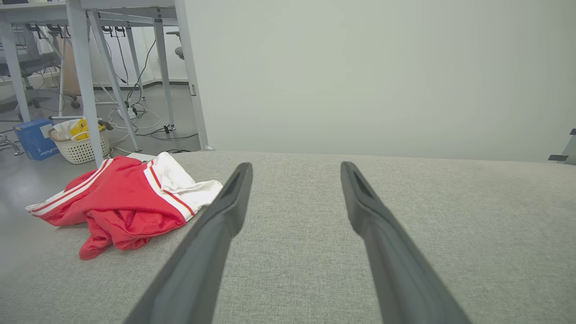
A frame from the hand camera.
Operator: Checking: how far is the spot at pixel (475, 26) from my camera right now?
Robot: From the lens, the spot at pixel (475, 26) is about 0.520 m away.
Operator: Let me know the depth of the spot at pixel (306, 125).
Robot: The distance between the camera and the spot at pixel (306, 125) comes out to 0.701 m.
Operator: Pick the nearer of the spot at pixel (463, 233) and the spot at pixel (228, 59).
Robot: Looking at the spot at pixel (463, 233) and the spot at pixel (228, 59), what sits nearer the lens is the spot at pixel (463, 233).
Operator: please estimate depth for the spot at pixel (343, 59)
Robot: The photo places the spot at pixel (343, 59) at a depth of 0.595 m.
